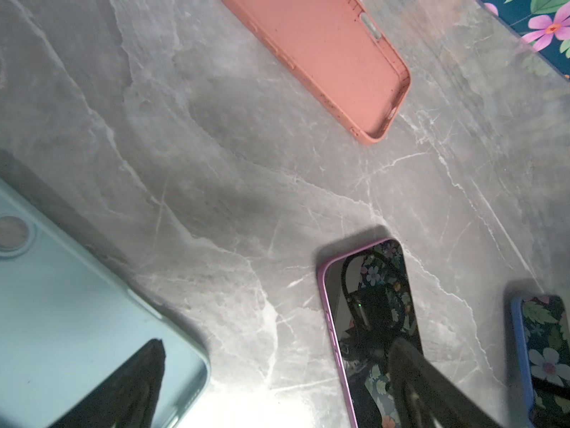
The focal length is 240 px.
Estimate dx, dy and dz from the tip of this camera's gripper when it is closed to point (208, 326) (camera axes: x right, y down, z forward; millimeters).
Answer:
(-41, 9, 42)

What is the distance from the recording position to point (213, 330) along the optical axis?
0.449 ft

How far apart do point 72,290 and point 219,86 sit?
12.9 cm

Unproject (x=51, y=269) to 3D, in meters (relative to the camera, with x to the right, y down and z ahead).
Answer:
(-0.112, 0.025, 0.110)

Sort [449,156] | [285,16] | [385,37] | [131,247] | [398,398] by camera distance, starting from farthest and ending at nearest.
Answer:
[449,156] > [385,37] > [285,16] > [131,247] > [398,398]

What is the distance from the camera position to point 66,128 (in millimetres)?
115

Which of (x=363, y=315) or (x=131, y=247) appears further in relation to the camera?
(x=363, y=315)

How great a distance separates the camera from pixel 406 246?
0.648 ft

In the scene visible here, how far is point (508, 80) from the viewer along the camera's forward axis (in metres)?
0.265

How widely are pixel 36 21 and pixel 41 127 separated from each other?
0.049 metres

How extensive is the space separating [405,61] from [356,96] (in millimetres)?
69

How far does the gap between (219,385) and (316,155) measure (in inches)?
5.82

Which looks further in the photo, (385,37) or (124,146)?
(385,37)

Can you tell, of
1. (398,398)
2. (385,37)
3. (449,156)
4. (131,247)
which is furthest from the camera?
(449,156)

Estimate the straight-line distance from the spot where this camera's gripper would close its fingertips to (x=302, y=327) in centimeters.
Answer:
6.9

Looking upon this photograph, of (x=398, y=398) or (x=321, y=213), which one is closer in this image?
(x=398, y=398)

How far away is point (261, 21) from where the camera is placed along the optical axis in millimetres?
157

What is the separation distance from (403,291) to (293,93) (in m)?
0.158

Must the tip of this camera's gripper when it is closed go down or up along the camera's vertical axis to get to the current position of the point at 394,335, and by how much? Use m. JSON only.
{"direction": "down", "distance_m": 0.032}

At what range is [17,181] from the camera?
10.8 centimetres

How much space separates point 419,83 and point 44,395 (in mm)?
314

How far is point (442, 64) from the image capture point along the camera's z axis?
0.226 meters

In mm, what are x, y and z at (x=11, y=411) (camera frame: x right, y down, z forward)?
(-122, 82, 101)

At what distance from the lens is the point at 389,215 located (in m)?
0.192

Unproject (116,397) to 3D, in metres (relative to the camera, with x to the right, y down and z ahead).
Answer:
(-0.046, 0.047, 0.063)

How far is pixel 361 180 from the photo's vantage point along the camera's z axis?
18.3cm

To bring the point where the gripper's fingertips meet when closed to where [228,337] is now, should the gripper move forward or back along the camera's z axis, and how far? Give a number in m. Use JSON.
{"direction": "forward", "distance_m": 0.046}
